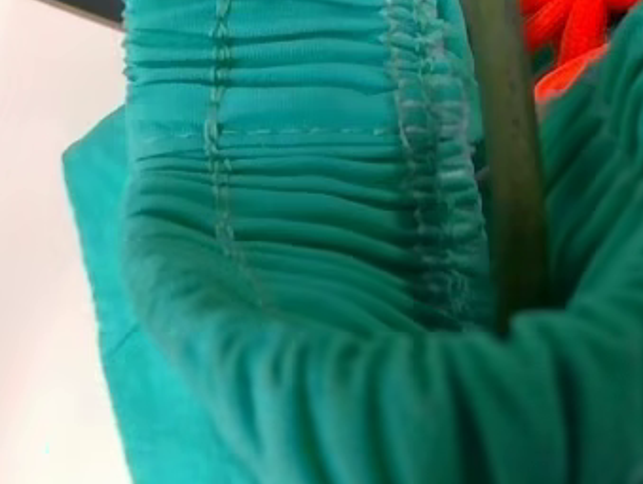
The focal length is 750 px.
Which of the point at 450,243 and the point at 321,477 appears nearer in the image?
the point at 321,477

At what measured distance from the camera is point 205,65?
10.5cm

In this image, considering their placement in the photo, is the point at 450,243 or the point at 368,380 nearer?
the point at 368,380

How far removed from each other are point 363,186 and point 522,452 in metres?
0.04

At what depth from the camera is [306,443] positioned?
0.07 metres

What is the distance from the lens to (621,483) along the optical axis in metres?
0.07

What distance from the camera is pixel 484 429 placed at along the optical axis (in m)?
0.07

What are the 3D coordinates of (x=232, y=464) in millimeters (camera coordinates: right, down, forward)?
(-13, 34, 120)

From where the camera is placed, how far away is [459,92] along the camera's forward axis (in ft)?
0.34

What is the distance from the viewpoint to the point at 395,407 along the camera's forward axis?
0.07m

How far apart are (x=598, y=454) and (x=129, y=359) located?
0.288ft

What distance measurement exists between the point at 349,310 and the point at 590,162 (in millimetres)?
35

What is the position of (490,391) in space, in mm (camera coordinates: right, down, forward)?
(15, 14, 68)

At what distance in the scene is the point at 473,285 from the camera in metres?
0.10

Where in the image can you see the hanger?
[490,88]

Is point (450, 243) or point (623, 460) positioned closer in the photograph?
point (623, 460)

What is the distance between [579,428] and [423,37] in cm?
6.1

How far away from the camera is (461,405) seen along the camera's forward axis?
0.221ft
